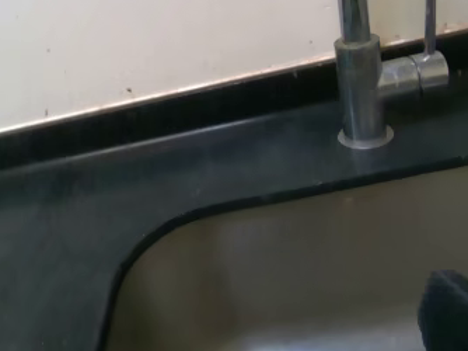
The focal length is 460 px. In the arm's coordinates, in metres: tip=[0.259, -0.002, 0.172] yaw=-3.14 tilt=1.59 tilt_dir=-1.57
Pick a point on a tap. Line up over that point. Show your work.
Tap: pixel (352, 6)
Spot straight below the gripper: below the image
Gap right in the image ≈ 0.115 m
Gap up in the image ≈ 0.325 m
Image right, in the arm's axes = (cos(yaw), sin(yaw)) = (cos(-3.14), sin(-3.14)) = (-1.000, -0.002)
Image up, in the arm's axes = (-sin(yaw), cos(yaw)) = (0.002, -1.000)
Move = gap right × image right + gap up × image up = 0.115 × (-1.000, -0.002) + 0.325 × (0.002, -1.000) = (-0.114, -0.325) m
Target = tip + move = (0.259, -0.002) + (-0.114, -0.325) = (0.145, -0.327) m
Distance to move = √((-0.114)² + (-0.325)²) = 0.344 m
Lined up already (within 0.02 m)? 0.344 ≥ 0.02, so no
